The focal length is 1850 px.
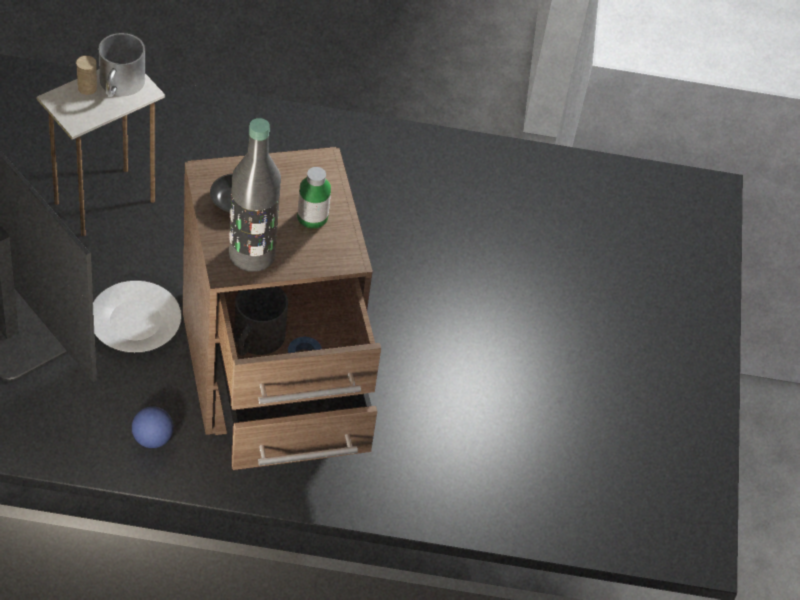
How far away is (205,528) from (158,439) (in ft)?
2.938

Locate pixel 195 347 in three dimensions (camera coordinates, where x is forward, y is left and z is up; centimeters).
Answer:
(329.8, 36.4, -8.5)

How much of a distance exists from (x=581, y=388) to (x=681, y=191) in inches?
22.27

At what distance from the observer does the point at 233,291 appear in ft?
10.296

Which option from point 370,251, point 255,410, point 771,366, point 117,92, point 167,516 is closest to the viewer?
point 255,410

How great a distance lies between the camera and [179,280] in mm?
3501

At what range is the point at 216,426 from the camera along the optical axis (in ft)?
10.681

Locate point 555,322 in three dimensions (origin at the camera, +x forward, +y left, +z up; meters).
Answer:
(3.529, -0.296, -0.043)

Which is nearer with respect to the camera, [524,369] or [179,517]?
[524,369]

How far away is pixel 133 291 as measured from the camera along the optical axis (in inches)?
136.21

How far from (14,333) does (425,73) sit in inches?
77.00

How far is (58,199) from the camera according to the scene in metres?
3.580

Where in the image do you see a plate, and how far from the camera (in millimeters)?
(136, 316), 3433 millimeters

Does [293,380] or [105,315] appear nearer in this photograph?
[293,380]

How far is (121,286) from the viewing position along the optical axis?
11.349 feet

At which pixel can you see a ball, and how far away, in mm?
(152, 427), 3208 mm

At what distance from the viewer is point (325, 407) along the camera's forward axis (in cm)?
317.1

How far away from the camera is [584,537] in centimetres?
323.4

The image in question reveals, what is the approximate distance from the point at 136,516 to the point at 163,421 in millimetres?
913
